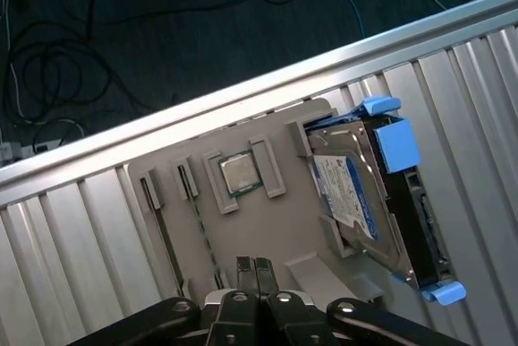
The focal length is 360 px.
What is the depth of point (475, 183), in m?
0.361
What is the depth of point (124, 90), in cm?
118.3
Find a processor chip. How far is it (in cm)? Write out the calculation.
Position in the image: (238, 167)
Endpoints: (234, 155), (246, 191)
Span in pixels = √((246 − 234)² + (191 − 155)²) = 38 px
Actual span ≈ 3.6 cm
Distance = focal length × actual span / span in pixels = 360 × 3.6 / 38 = 34.1 cm
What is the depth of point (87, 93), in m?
1.182
